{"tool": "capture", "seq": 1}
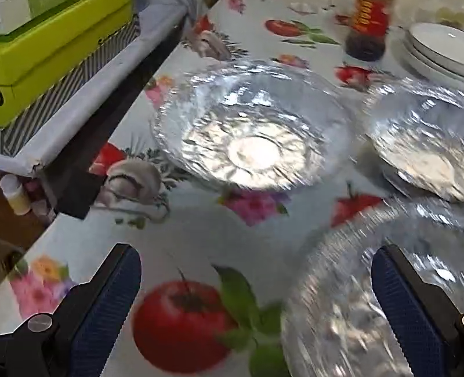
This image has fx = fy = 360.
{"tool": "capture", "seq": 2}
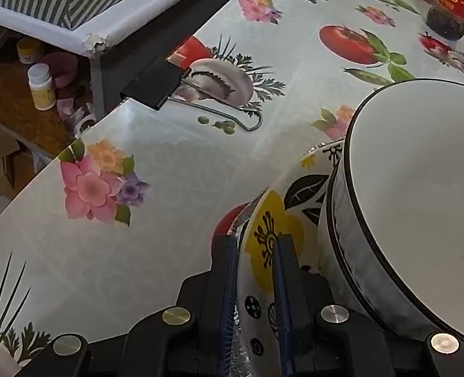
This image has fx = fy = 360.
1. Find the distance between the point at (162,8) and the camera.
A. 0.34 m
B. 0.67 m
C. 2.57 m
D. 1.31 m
A
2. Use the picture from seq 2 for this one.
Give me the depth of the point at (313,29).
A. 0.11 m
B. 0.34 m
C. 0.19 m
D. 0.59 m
B
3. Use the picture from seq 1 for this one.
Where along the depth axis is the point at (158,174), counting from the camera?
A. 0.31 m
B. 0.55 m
A
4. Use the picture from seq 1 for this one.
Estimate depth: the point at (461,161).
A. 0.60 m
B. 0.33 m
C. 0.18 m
B
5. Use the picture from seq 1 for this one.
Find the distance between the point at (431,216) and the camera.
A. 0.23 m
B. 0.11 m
A
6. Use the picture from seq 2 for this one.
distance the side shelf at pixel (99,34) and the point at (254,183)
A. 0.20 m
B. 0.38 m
A
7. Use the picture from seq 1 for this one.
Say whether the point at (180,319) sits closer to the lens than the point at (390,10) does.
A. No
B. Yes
B
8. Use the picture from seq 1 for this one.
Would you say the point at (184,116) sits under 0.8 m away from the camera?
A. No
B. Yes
B
